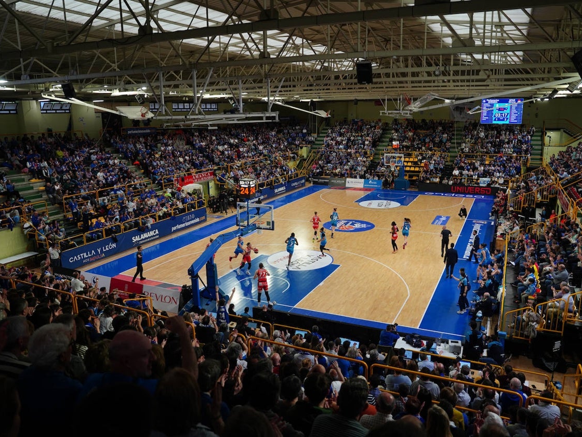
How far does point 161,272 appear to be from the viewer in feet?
62.8

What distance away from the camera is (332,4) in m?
15.9

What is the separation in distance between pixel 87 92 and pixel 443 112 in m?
34.8

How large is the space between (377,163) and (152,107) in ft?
68.1

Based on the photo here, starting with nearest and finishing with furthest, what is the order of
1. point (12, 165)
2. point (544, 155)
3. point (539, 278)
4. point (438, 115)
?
point (539, 278) → point (12, 165) → point (544, 155) → point (438, 115)

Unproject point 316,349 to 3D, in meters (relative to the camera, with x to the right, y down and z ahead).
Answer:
(0.50, 2.52, 8.99)

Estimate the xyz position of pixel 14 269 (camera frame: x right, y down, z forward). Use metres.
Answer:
(-8.45, 1.56, 14.10)

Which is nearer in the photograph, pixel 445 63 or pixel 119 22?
pixel 119 22

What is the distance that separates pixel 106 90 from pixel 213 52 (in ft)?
19.8

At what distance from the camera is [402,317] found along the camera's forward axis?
14748 millimetres

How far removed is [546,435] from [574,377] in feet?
24.6

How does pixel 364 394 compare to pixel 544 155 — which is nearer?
pixel 364 394

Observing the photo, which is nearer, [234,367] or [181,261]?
[234,367]

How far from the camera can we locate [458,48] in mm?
12219

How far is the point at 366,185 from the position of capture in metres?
40.6

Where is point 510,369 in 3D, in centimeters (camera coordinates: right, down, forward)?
(387, 267, 827)

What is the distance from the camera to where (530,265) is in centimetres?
1492

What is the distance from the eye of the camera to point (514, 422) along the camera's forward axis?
596 cm

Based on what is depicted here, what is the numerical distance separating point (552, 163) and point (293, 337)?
2942 cm

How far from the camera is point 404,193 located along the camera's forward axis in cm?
3774

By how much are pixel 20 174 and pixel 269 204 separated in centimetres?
1591

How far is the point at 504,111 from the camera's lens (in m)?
32.2

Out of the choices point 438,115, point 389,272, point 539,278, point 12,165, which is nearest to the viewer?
point 539,278
